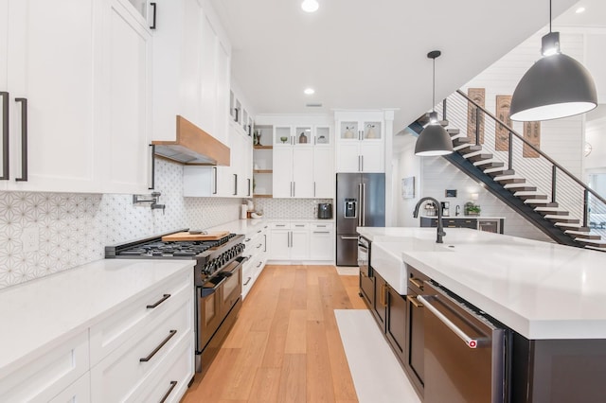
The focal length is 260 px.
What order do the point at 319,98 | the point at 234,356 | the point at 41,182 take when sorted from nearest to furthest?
the point at 41,182 → the point at 234,356 → the point at 319,98

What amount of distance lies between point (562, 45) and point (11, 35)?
9.69m

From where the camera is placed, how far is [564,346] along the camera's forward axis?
31.2 inches

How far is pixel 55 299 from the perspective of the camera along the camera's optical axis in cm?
107

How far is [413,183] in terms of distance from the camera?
24.0 feet

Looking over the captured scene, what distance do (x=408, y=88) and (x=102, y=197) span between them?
396 cm

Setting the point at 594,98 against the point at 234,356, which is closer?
the point at 594,98

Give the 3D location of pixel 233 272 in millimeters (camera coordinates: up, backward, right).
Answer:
(-670, -2471, -652)

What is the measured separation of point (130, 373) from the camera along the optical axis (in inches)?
45.2

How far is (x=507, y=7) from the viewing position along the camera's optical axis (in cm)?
224

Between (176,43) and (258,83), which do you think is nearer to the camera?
(176,43)

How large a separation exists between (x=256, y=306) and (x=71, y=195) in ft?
7.35

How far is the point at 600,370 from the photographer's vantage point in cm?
80

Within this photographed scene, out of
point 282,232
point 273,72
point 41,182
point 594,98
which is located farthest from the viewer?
point 282,232

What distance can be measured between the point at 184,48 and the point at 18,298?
65.6 inches

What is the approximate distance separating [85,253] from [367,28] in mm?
2946

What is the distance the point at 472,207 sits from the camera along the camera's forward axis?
6.71m

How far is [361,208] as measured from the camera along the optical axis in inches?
191

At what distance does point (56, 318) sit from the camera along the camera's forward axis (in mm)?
891

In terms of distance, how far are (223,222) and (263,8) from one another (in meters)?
2.93

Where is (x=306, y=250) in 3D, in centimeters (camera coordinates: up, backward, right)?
(-95, -515, 6)

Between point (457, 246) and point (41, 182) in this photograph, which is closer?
point (41, 182)

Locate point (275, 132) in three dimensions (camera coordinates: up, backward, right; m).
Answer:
(1.38, -5.29, -0.56)
